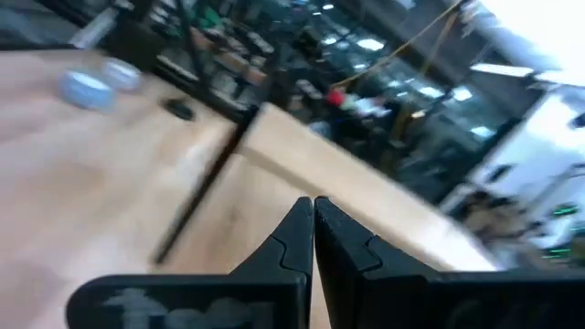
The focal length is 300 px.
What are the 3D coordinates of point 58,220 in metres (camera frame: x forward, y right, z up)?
(0.254, -0.201, -0.050)

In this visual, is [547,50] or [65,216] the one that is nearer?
[65,216]

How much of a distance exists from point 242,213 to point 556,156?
13.185 feet

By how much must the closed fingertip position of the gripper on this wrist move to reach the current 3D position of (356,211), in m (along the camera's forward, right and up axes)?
(0.156, 0.048, -0.025)

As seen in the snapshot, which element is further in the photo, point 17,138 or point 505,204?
point 505,204

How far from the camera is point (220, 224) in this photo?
0.382 meters

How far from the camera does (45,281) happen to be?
8.32 inches

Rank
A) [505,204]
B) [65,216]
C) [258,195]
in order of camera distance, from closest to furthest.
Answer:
[65,216] < [258,195] < [505,204]

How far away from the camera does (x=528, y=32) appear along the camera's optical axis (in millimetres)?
2994

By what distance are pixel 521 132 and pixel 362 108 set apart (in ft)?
5.940

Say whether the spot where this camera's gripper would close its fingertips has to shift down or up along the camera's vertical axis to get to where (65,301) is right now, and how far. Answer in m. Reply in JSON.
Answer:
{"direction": "down", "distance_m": 0.079}

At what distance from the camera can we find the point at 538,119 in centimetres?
324.1

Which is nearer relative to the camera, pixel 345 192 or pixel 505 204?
pixel 345 192

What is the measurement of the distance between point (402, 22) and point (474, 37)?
2.730ft

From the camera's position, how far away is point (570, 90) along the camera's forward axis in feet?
10.162

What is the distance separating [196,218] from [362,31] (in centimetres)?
378.5

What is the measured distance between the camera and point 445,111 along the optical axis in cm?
368.9

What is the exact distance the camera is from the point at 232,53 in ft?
5.358

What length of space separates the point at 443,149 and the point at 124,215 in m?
4.099

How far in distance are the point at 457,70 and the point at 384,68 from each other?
850mm

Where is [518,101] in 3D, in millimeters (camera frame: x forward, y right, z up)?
(3416, 2648, 710)

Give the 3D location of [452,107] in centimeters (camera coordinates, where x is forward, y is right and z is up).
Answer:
(365.7, 199.6, 68.9)

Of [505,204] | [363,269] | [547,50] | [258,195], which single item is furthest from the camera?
[505,204]

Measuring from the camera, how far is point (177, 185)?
1.297 ft

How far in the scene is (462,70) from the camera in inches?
139.03

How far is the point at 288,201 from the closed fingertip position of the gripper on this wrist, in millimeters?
442

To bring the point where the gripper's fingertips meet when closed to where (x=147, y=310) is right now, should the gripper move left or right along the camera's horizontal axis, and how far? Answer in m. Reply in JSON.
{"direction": "left", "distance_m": 0.027}
